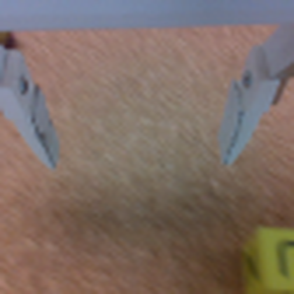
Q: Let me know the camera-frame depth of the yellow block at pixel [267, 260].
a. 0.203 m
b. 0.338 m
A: a. 0.203 m
